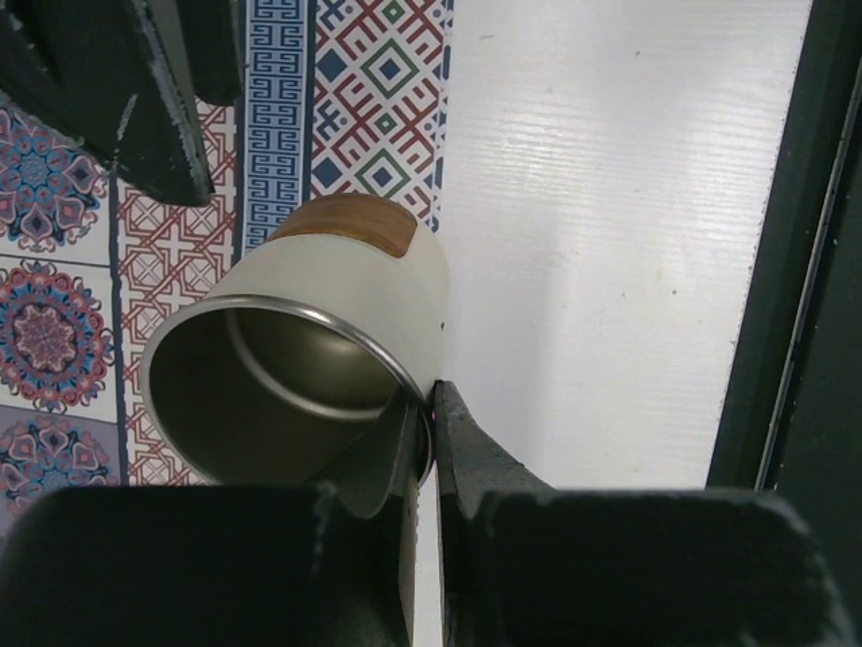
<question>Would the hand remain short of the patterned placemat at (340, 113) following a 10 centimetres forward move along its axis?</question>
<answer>yes</answer>
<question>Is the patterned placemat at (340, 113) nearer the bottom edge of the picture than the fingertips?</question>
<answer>no</answer>
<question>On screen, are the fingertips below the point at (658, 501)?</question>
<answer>no</answer>
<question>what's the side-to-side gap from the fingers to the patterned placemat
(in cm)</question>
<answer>left: 5.6 centimetres</answer>
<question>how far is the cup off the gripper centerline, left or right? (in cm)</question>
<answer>left: 5.2 centimetres</answer>
